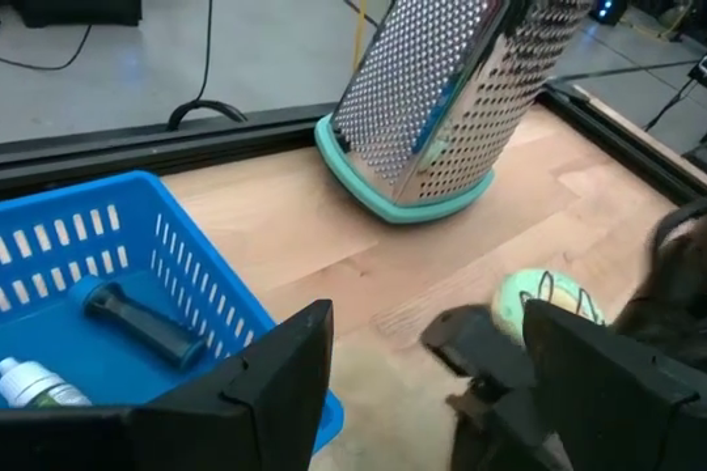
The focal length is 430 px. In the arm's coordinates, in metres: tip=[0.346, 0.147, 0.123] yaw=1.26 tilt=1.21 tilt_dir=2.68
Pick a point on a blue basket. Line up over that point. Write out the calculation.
Blue basket: pixel (47, 332)
Where the gripper would land: (344, 430)
Gap right in the picture ~ -0.129 m
Gap up in the picture ~ 0.047 m
Picture right, in the arm's axes = (cos(yaw), sin(yaw)) = (cos(1.26), sin(1.26)) = (0.306, 0.952)
Picture up, in the arm's axes = (-sin(yaw), cos(yaw)) = (-0.952, 0.306)
Move = gap right * picture right + gap up * picture up = -0.129 * (0.306, 0.952) + 0.047 * (-0.952, 0.306) = (-0.084, -0.108) m
Target = tip + move = (0.346, 0.147) + (-0.084, -0.108) = (0.262, 0.039) m
Distance to move = sqrt((-0.084)**2 + (-0.108)**2) = 0.137 m
Already lined up (within 0.02 m)? 0.137 >= 0.02, so no
